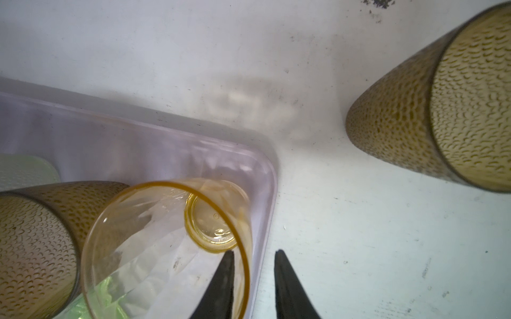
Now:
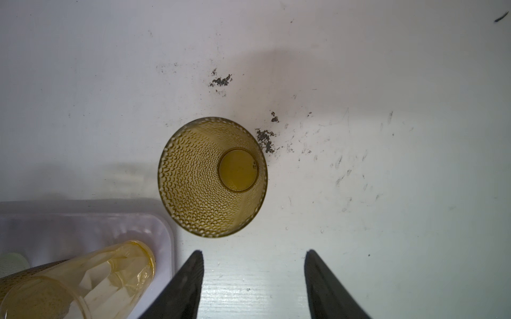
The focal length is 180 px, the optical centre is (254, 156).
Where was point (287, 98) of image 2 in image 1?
hidden
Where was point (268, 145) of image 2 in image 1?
hidden
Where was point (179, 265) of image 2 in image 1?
[269, 219]
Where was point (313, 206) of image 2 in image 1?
[445, 187]
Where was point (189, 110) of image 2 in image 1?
[328, 28]
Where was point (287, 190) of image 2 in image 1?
hidden
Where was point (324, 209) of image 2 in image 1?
[456, 193]
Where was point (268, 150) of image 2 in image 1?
hidden
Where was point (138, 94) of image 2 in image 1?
out of view
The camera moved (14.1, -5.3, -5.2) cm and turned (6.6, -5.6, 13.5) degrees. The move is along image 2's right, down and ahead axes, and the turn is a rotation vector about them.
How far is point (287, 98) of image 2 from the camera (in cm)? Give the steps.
Match in image 1: hidden, so can't triangulate
Estimated depth ~ 21.4 cm
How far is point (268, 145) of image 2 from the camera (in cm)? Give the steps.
Match in image 1: hidden, so can't triangulate
Estimated depth ~ 21.4 cm
